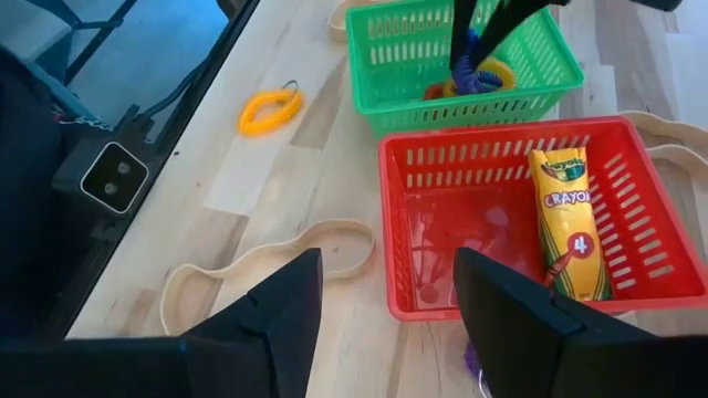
**If someone looks at this photo as it is, which side, right or left, should they search for the yellow packet @ (576, 275)?**
right

**Swiping the yellow packet @ (576, 275) toward the gripper: right or left, from the camera's view?**
left

